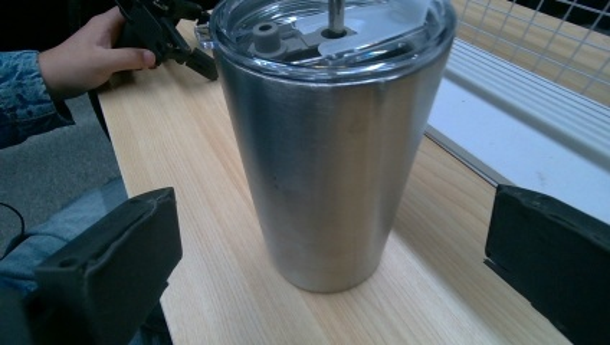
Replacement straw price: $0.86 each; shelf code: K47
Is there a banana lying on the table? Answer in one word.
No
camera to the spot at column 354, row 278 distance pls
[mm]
Approx. 200 millimetres.
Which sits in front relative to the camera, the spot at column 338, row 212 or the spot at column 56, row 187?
The spot at column 338, row 212.
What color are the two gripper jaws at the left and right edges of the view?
Black
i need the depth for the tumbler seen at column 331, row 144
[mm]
Approx. 118 millimetres.
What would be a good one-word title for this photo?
Tumbler
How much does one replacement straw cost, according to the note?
$0.86
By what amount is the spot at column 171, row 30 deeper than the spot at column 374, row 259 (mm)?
Approx. 132 millimetres.
